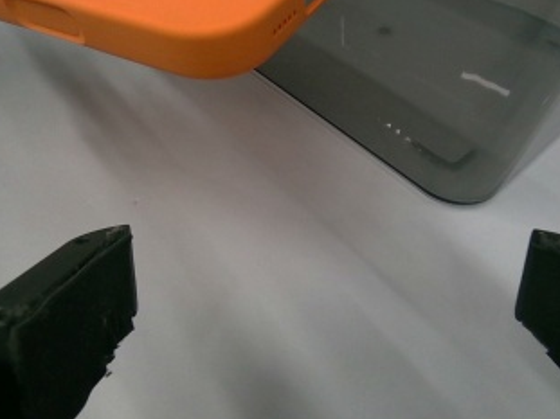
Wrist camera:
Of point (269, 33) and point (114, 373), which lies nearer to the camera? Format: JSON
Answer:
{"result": "point (269, 33)"}
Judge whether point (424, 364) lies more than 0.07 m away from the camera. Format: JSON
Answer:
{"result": true}
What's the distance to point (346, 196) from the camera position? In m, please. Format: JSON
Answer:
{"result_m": 0.165}
